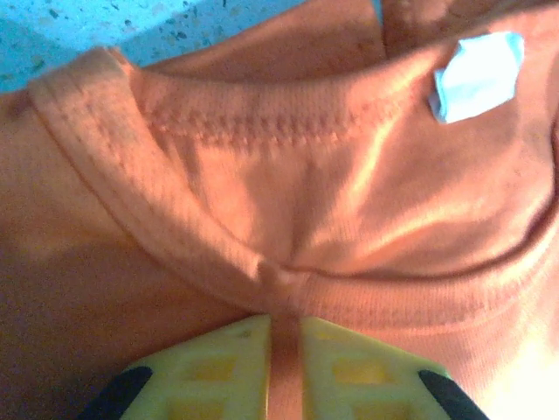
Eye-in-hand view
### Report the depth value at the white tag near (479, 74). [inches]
3.1

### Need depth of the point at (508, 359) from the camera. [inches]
4.0

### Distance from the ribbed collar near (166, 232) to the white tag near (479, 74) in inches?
3.2

